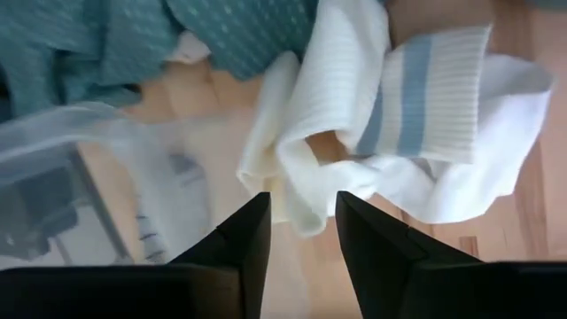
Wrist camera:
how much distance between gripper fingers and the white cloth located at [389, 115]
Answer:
It measures 0.102 m.
